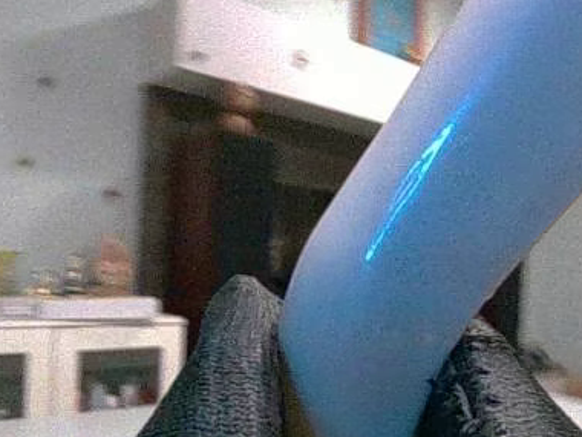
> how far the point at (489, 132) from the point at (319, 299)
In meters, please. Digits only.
0.027
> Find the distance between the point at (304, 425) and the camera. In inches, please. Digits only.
2.9
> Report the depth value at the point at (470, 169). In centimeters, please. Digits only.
6.8
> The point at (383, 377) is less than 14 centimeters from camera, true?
yes
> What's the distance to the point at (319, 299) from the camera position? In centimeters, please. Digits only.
7.4
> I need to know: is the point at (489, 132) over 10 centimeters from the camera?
no
